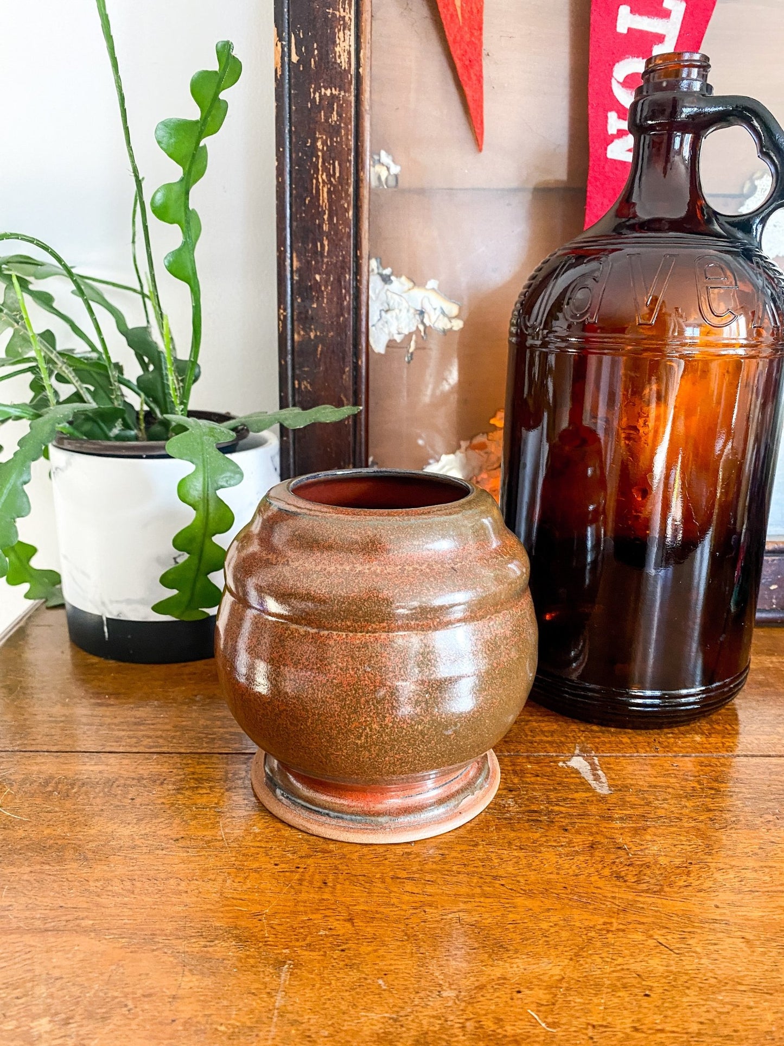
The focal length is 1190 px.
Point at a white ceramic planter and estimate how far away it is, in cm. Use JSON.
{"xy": [138, 545], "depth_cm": 57.7}
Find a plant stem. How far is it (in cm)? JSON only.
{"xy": [189, 238], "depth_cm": 55.2}
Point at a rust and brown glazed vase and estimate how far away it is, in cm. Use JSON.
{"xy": [375, 652], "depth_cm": 43.9}
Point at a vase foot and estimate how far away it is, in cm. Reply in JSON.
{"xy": [376, 802], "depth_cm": 47.4}
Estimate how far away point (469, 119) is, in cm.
61.1
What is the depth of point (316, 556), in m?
0.446
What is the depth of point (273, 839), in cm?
47.1
